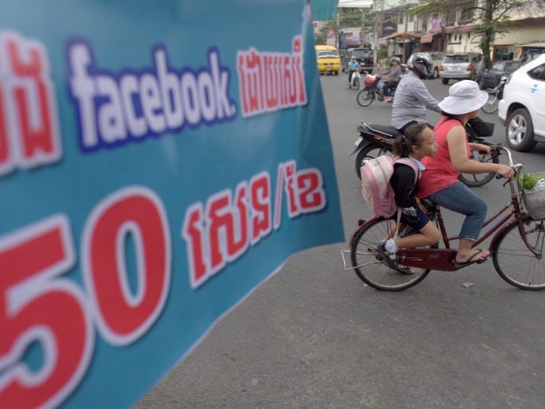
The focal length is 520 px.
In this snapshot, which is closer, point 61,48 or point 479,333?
point 61,48

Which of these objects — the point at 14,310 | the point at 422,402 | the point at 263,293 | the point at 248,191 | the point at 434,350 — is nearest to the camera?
the point at 14,310

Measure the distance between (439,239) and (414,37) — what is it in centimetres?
5013

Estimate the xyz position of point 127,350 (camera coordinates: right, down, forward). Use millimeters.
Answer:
(-347, 349, 1249)

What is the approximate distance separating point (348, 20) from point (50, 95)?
79.6m

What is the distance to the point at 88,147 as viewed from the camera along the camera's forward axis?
108 centimetres

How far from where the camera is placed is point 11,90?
930mm

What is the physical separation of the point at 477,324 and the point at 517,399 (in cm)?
79

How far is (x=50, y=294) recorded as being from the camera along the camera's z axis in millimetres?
1036

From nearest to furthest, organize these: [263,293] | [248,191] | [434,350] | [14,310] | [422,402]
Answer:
[14,310], [248,191], [422,402], [434,350], [263,293]

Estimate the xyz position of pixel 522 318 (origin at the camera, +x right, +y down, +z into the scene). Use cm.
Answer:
(170, 78, 350)

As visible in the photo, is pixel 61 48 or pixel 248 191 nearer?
pixel 61 48

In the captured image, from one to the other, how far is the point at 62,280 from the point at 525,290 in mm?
3735

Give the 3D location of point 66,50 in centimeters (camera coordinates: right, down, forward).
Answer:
(-40, -30, 101)

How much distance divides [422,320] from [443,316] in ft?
0.54

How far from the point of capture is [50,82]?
988 millimetres

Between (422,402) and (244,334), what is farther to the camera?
(244,334)

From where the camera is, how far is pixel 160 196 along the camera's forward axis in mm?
1298

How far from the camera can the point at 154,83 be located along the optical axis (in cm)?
123

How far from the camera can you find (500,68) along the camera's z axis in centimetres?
2150

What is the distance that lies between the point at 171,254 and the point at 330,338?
84.3 inches

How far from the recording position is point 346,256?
14.9 feet

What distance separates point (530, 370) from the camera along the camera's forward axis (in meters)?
2.93
